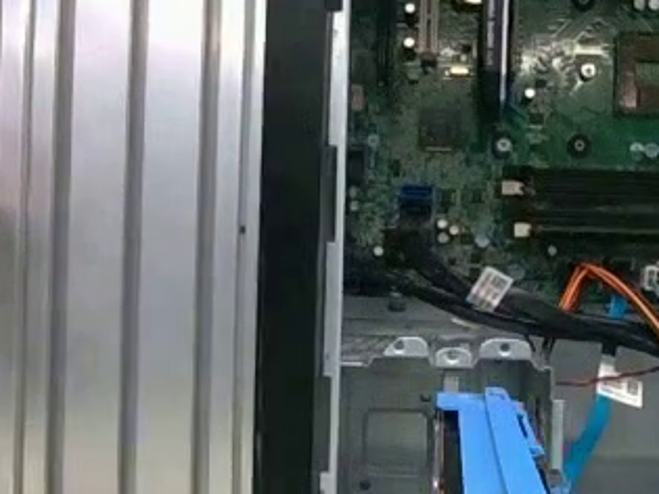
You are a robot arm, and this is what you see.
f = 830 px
### What's the camera's distance to point (143,356) in inches? Reply in plain English.
I'd estimate 18.1 in.

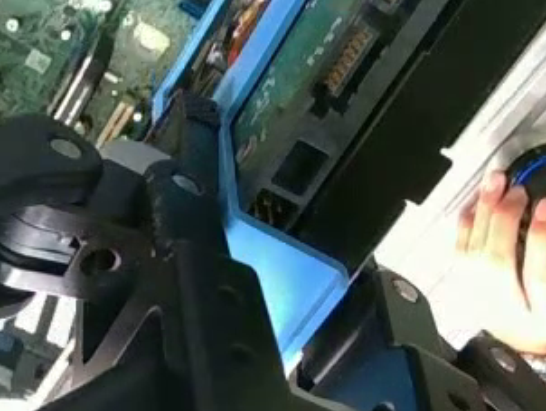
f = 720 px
### What's the camera's distance to point (185,357) in inches? Reply in plain English.
I'd estimate 3.0 in.

